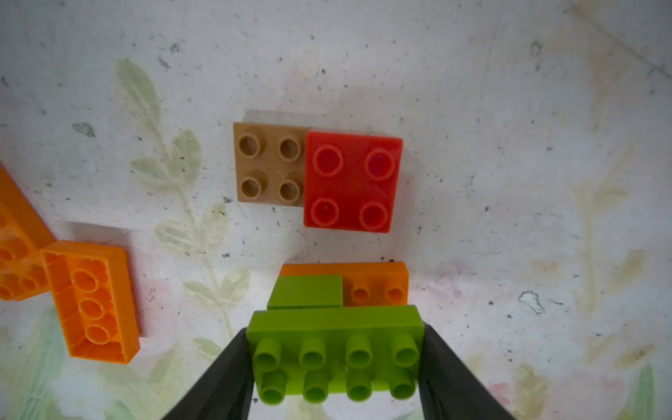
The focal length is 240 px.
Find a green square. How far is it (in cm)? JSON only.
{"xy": [306, 292], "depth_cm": 10.2}
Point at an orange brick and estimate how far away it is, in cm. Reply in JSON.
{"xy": [377, 281], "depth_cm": 11.3}
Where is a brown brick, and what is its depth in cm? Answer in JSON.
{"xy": [270, 161], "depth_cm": 9.7}
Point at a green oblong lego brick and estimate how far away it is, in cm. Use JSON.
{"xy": [336, 359], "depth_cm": 8.5}
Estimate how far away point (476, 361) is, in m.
0.141
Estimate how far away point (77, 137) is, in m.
0.107
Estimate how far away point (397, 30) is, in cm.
9.1
